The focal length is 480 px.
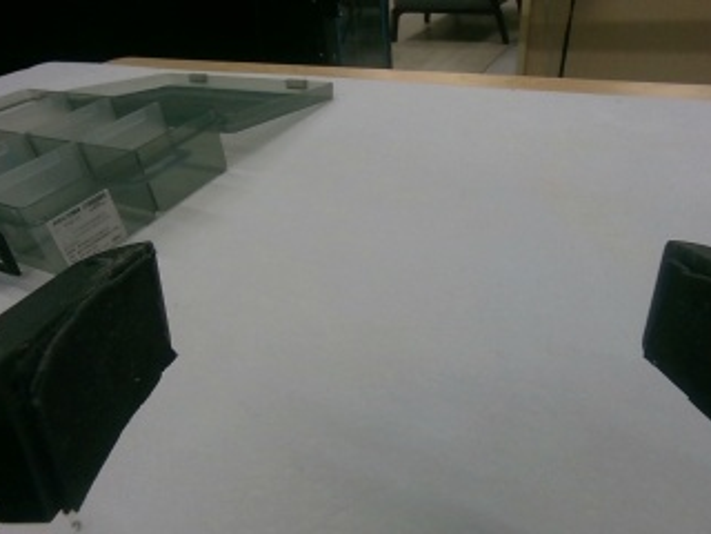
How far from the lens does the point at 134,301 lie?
0.078 meters

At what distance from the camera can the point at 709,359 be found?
7.5 cm

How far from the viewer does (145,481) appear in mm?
151

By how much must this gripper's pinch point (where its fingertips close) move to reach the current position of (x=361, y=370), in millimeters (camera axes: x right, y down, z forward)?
(-10, 31, 64)

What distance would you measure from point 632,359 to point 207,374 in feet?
0.501

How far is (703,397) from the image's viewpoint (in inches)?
3.02

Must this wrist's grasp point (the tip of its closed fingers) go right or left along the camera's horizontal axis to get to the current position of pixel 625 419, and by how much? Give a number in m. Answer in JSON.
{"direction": "right", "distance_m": 0.072}

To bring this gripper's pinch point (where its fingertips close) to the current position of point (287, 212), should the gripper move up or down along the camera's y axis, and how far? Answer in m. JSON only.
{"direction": "up", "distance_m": 0.037}

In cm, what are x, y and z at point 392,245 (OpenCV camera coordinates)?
(1.8, -1.0, 23.6)

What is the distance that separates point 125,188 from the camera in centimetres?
25.6

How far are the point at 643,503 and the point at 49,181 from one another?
303mm

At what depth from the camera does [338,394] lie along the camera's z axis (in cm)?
16.9

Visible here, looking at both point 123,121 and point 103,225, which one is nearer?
point 103,225

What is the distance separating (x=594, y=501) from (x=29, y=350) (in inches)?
5.39

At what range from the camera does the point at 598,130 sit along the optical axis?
30.6 centimetres

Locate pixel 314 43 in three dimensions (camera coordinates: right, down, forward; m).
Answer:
(-0.134, -0.732, 1.582)

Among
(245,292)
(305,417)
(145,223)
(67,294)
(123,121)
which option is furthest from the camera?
(123,121)

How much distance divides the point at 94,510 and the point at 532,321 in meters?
0.160

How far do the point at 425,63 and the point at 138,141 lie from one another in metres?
2.844

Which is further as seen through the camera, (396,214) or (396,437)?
(396,214)

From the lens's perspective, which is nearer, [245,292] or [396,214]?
[245,292]

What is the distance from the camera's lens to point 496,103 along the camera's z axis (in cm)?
36.5

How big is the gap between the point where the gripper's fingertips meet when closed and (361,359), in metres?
0.074

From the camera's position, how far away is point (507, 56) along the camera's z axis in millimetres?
2805

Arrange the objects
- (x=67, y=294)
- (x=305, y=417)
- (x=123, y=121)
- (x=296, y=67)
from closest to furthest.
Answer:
(x=67, y=294)
(x=305, y=417)
(x=123, y=121)
(x=296, y=67)

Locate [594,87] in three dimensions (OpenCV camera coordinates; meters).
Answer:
(0.212, -0.159, 0.420)
